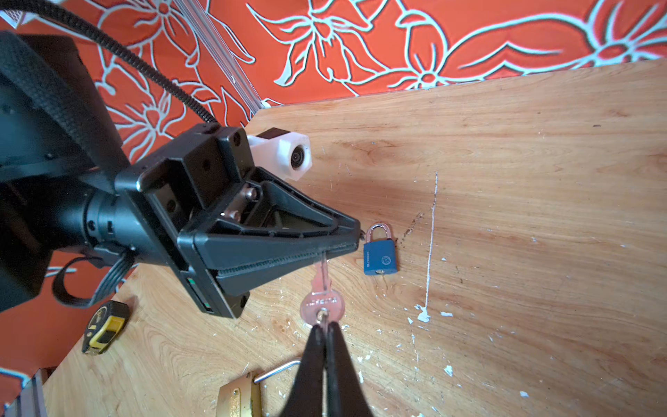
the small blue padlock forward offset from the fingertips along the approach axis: 160mm
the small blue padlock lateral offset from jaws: right by 67mm
